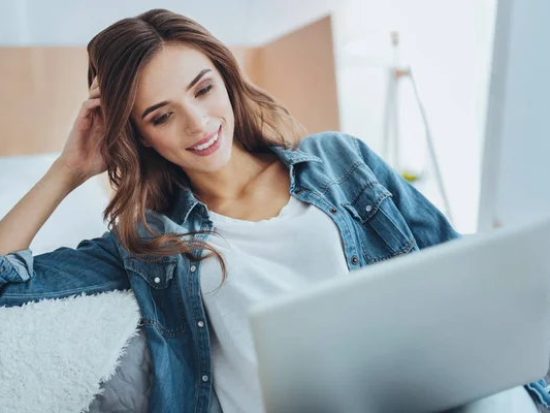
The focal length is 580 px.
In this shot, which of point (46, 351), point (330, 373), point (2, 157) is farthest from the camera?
point (2, 157)

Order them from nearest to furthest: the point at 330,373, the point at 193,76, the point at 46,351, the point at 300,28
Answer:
the point at 330,373, the point at 46,351, the point at 193,76, the point at 300,28

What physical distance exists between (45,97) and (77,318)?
1.40 meters

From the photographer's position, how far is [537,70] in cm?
185

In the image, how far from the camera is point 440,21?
2.42m

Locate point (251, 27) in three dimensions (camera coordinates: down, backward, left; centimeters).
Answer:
(-85, -277, 11)

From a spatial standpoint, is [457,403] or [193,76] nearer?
[457,403]

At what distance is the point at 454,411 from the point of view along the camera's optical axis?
0.81m

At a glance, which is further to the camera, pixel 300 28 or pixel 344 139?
pixel 300 28

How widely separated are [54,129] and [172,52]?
123 centimetres

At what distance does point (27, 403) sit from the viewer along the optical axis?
922 millimetres

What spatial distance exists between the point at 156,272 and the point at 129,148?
0.86 feet

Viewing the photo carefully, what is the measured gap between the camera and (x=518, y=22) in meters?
1.90

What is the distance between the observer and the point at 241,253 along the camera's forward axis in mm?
1117

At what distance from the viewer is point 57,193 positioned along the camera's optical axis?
1222 millimetres

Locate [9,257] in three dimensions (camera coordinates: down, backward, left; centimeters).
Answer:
(10, -109, 49)

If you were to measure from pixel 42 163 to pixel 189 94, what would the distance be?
1.00 metres

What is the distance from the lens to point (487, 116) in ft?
6.66

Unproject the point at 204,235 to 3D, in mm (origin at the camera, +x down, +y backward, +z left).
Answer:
(58, -1152, 139)

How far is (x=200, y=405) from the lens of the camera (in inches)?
42.0

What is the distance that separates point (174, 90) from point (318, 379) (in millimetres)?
697

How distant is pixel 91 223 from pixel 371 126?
66.4 inches
